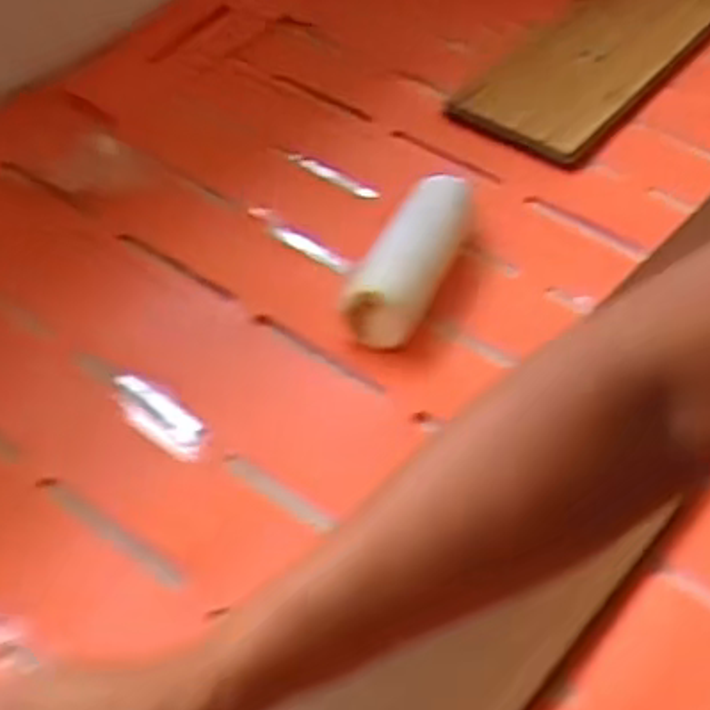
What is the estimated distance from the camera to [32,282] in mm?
813

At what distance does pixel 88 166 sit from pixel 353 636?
620 mm

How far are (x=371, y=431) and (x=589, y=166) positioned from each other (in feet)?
1.253

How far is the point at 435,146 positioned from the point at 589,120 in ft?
0.507

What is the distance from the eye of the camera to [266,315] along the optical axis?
32.71 inches

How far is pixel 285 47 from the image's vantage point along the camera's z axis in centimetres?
109.5

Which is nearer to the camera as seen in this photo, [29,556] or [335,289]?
[29,556]

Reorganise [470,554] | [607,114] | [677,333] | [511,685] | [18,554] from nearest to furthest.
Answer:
1. [677,333]
2. [470,554]
3. [511,685]
4. [18,554]
5. [607,114]

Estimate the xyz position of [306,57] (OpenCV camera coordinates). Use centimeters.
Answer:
(-5.2, -32.2, 109.5)

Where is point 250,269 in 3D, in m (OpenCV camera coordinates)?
(-0.090, -0.073, 0.865)

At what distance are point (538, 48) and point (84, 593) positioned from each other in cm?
73.1

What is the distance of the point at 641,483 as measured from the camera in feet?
1.320

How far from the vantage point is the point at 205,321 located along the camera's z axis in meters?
0.823

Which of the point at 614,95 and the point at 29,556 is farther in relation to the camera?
the point at 614,95

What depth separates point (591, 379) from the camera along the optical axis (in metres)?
0.391

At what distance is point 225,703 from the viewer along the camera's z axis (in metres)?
0.433

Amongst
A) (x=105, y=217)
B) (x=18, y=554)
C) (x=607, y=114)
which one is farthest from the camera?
(x=607, y=114)

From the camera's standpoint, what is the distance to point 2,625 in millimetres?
660

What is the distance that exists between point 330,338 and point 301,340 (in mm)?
24

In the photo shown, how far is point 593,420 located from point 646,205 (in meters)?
0.600

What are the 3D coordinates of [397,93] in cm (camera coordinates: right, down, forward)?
(4.4, -27.0, 104.0)

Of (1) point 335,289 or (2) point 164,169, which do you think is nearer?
(1) point 335,289

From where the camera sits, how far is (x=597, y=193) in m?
0.950
